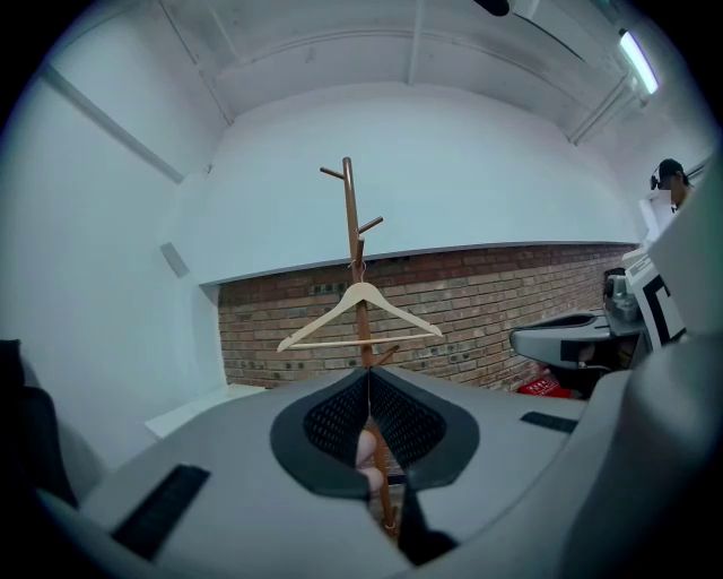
### quick q: the rack at [349, 215] under 20 centimeters from the cam?
nope

### In this picture, how far from the camera is the surface at [382, 283]?
roughly 88.2 centimeters

